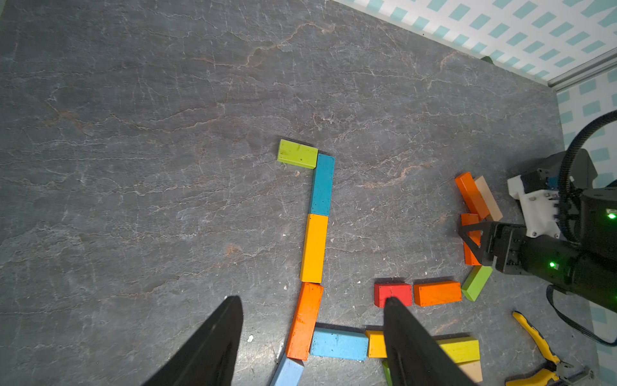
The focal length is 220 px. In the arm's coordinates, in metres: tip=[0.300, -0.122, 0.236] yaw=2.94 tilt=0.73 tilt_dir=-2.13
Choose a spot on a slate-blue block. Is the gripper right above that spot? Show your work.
Slate-blue block: pixel (335, 343)
Where the gripper would land: (263, 258)
Gap right in the picture ≈ 0.102 m
Gap up in the picture ≈ -0.108 m
Picture right, in the arm's axes = (cos(yaw), sin(yaw)) = (cos(2.94), sin(2.94)) = (-0.980, 0.200)
Picture up, in the arm's axes = (-sin(yaw), cos(yaw)) = (-0.200, -0.980)
Move = gap right × picture right + gap up × picture up = 0.102 × (-0.980, 0.200) + (-0.108) × (-0.200, -0.980) = (-0.078, 0.126) m
New position = tip + move = (0.300, -0.122) + (-0.078, 0.126) = (0.222, 0.004) m
Distance to move = √((-0.078)² + 0.126²) = 0.148 m
Lined up (within 0.02 m)? 0.148 ≥ 0.02, so no
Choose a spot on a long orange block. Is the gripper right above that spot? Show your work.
Long orange block: pixel (311, 291)
Where the gripper would land: (263, 258)
Gap right in the picture ≈ 0.067 m
Gap up in the picture ≈ -0.041 m
Picture right, in the arm's axes = (cos(yaw), sin(yaw)) = (cos(2.94), sin(2.94)) = (-0.980, 0.200)
Picture up, in the arm's axes = (-sin(yaw), cos(yaw)) = (-0.200, -0.980)
Move = gap right × picture right + gap up × picture up = 0.067 × (-0.980, 0.200) + (-0.041) × (-0.200, -0.980) = (-0.057, 0.054) m
New position = tip + move = (0.300, -0.122) + (-0.057, 0.054) = (0.243, -0.068) m
Distance to move = √((-0.057)² + 0.054²) = 0.079 m
Lined up (within 0.02 m)? 0.079 ≥ 0.02, so no
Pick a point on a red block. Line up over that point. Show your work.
Red block: pixel (399, 288)
Where the gripper would land: (263, 258)
Gap right in the picture ≈ 0.214 m
Gap up in the picture ≈ -0.047 m
Picture right, in the arm's axes = (cos(yaw), sin(yaw)) = (cos(2.94), sin(2.94)) = (-0.980, 0.200)
Picture up, in the arm's axes = (-sin(yaw), cos(yaw)) = (-0.200, -0.980)
Move = gap right × picture right + gap up × picture up = 0.214 × (-0.980, 0.200) + (-0.047) × (-0.200, -0.980) = (-0.200, 0.089) m
New position = tip + move = (0.300, -0.122) + (-0.200, 0.089) = (0.100, -0.033) m
Distance to move = √((-0.200)² + 0.089²) = 0.219 m
Lined up before moving (within 0.02 m)? 0.219 ≥ 0.02, so no
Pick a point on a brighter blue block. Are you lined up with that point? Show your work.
Brighter blue block: pixel (290, 369)
Where the gripper would land: (263, 258)
Gap right in the picture ≈ 0.039 m
Gap up in the picture ≈ -0.129 m
Picture right, in the arm's axes = (cos(yaw), sin(yaw)) = (cos(2.94), sin(2.94)) = (-0.980, 0.200)
Picture up, in the arm's axes = (-sin(yaw), cos(yaw)) = (-0.200, -0.980)
Move = gap right × picture right + gap up × picture up = 0.039 × (-0.980, 0.200) + (-0.129) × (-0.200, -0.980) = (-0.012, 0.134) m
New position = tip + move = (0.300, -0.122) + (-0.012, 0.134) = (0.288, 0.012) m
Distance to move = √((-0.012)² + 0.134²) = 0.135 m
Lined up (within 0.02 m)? 0.135 ≥ 0.02, so no
